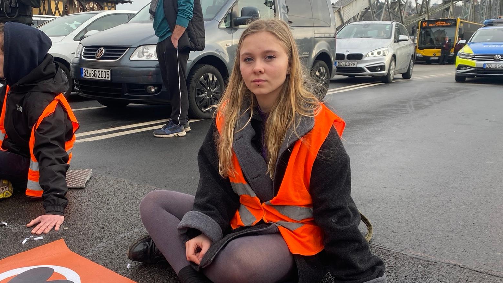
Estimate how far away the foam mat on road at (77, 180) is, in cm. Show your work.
Endpoints: (65, 177), (90, 177)
True span: about 20.4 cm
Span in the image = 90 - 65 = 25 px
Focal length: about 490 px
Depth = focal length * true span / span in the image = 490 * 20.4 / 25 = 399.8 cm
